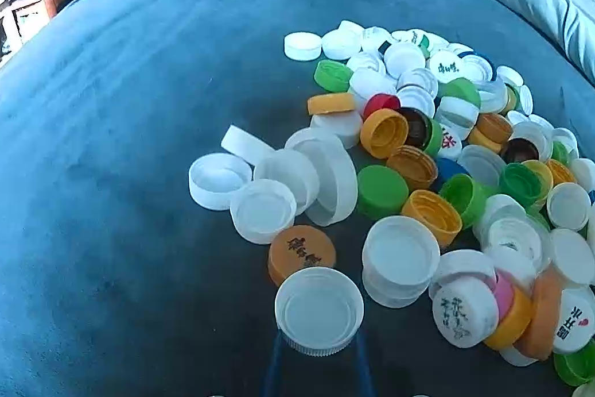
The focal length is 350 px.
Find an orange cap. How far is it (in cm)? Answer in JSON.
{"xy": [300, 253], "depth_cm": 14.9}
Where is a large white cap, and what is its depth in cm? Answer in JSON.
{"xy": [318, 310], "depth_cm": 12.2}
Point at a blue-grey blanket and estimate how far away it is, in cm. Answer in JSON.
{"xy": [85, 181], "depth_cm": 16.4}
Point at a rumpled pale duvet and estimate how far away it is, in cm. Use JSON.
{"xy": [571, 20], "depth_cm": 40.3}
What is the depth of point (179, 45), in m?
0.247
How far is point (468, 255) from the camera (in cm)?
14.4
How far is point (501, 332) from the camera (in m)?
0.135
